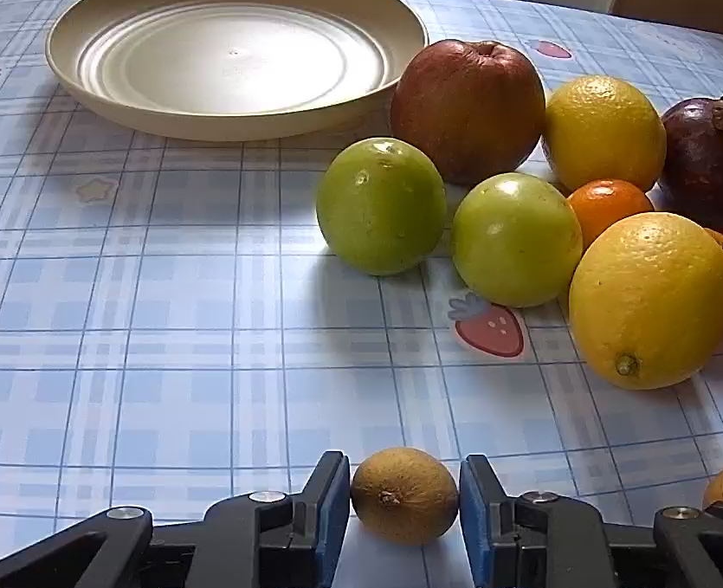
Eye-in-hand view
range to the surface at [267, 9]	362 millimeters
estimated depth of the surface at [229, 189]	255 millimeters
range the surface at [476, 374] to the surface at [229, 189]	123 millimeters
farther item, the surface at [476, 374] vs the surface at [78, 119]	the surface at [78, 119]
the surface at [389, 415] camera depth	194 millimeters
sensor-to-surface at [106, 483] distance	167 millimeters
